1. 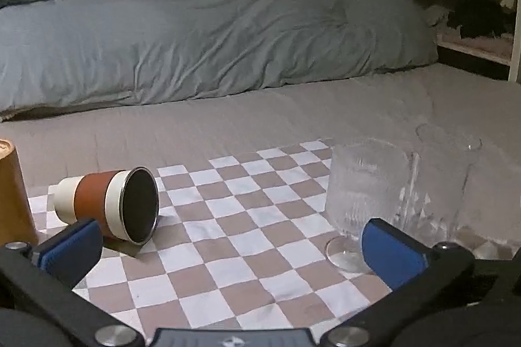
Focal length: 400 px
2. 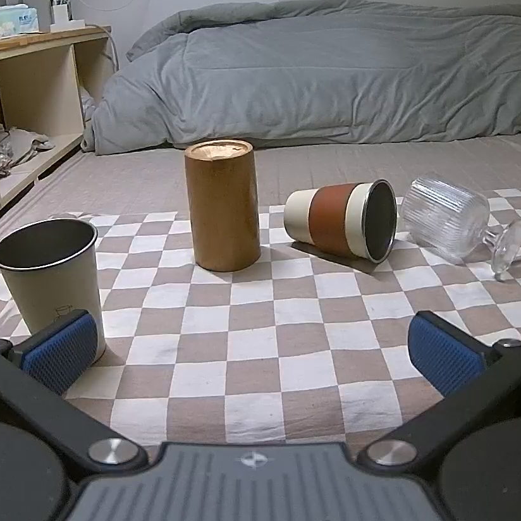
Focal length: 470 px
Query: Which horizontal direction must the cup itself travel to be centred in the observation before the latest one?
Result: right
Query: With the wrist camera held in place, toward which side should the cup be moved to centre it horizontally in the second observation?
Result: left
